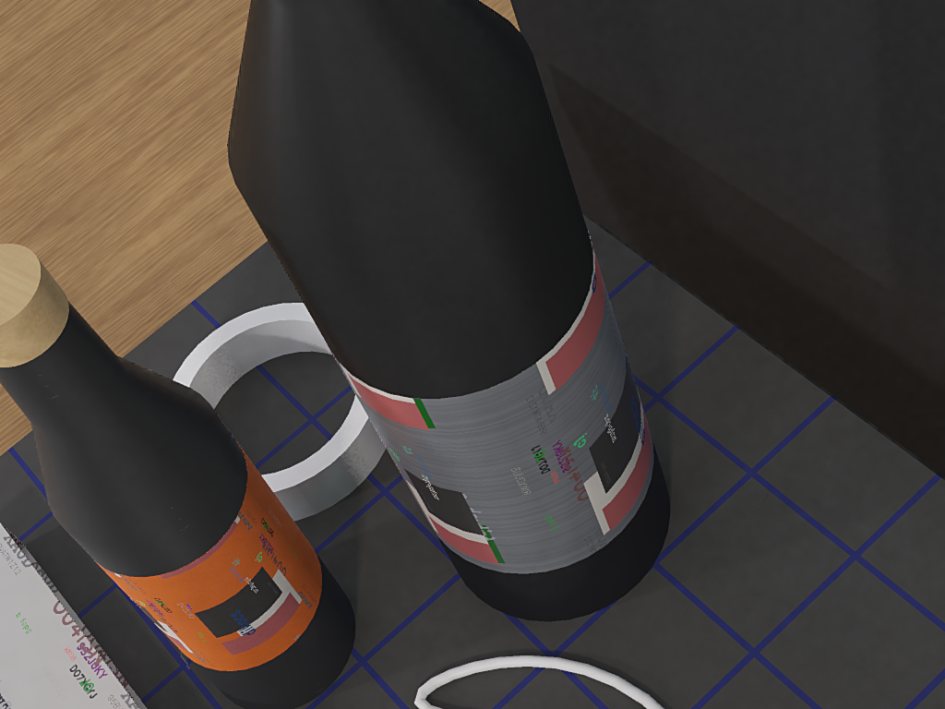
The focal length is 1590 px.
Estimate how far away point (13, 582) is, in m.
0.634
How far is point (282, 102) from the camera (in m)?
0.398
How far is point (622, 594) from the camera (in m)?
0.590
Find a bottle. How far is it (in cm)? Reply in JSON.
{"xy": [170, 503], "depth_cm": 48.7}
